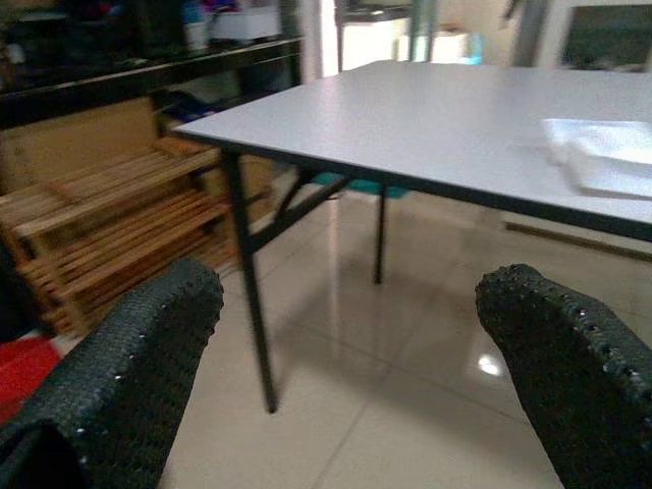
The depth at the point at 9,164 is 1027 millimeters.
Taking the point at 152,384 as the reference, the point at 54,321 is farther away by 1081 millimeters.
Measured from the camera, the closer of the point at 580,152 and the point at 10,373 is the point at 580,152.
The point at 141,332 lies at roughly 66 millimeters from the camera.
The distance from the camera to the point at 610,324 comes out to 70 millimeters.
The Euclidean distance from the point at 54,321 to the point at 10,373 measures 156 millimeters.
